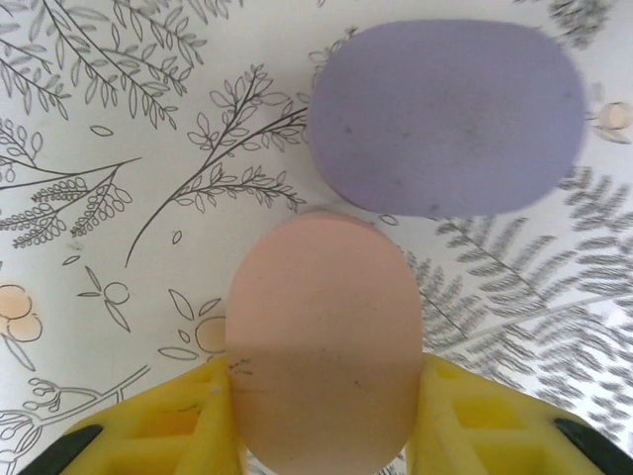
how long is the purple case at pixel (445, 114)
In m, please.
My estimate is 0.058 metres.
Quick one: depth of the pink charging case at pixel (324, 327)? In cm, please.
I'd estimate 7.7 centimetres.
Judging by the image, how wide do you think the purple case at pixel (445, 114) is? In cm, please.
3.9 centimetres or so.
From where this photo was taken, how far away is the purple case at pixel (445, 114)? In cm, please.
I'd estimate 7.8 centimetres.
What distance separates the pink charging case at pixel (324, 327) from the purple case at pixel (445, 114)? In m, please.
About 0.049 metres apart.
